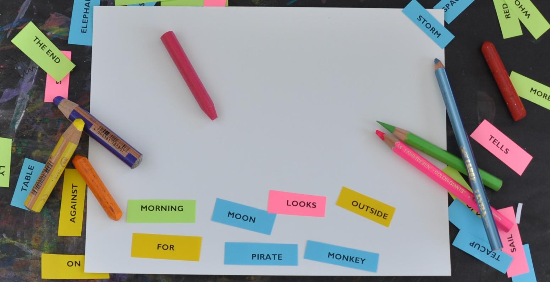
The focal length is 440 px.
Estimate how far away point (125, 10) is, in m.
0.388
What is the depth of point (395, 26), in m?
0.385
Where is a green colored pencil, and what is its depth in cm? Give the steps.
Pixel: (441, 155)
Endpoints: (376, 120), (501, 185)
Span in pixels = √((501 - 376)² + (185 - 120)²) = 141 px
True span ≈ 11.7 cm
Depth = focal length × true span / span in pixels = 440 × 11.7 / 141 = 36.5 cm
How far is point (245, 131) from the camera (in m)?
0.378
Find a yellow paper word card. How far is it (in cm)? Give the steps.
Pixel: (166, 247)
Endpoints: (132, 245), (200, 248)
Span in pixels = √((200 - 132)² + (248 - 245)²) = 68 px
True span ≈ 5.7 cm
Depth = focal length × true span / span in pixels = 440 × 5.7 / 68 = 36.9 cm
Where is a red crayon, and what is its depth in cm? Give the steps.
Pixel: (189, 74)
Endpoints: (165, 33), (214, 119)
Span in pixels = √((214 - 165)² + (119 - 33)²) = 99 px
True span ≈ 8.3 cm
Depth = focal length × true span / span in pixels = 440 × 8.3 / 99 = 36.9 cm
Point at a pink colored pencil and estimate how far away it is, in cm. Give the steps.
Pixel: (441, 177)
Endpoints: (376, 131), (510, 228)
Span in pixels = √((510 - 376)² + (228 - 131)²) = 165 px
True span ≈ 13.6 cm
Depth = focal length × true span / span in pixels = 440 × 13.6 / 165 = 36.3 cm
